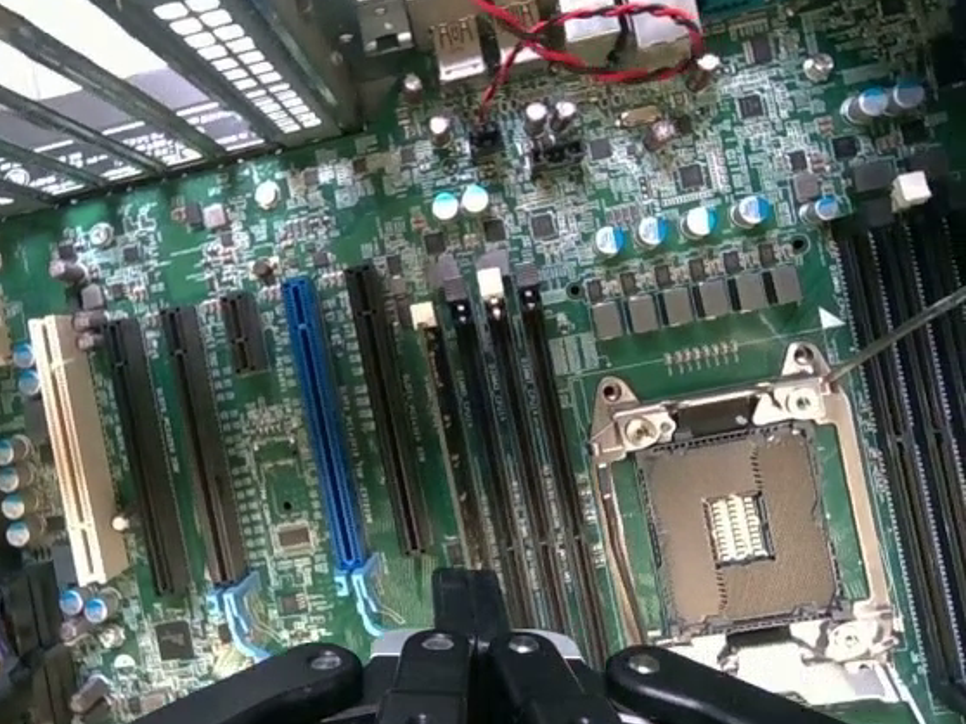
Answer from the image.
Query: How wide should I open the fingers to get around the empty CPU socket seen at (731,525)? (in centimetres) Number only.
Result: 4.8
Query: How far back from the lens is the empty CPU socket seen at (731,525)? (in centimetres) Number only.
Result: 20.3
